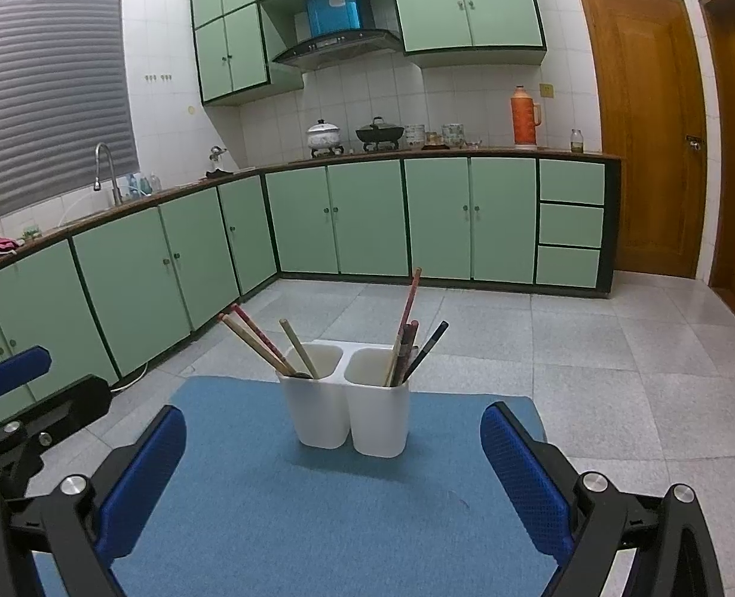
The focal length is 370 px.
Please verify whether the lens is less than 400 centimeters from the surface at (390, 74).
Yep
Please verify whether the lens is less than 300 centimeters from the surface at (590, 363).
Yep
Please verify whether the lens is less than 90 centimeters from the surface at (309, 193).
Nope
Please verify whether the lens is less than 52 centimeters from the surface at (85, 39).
Nope
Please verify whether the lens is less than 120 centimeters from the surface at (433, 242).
Nope
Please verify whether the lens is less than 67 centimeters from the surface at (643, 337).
Nope
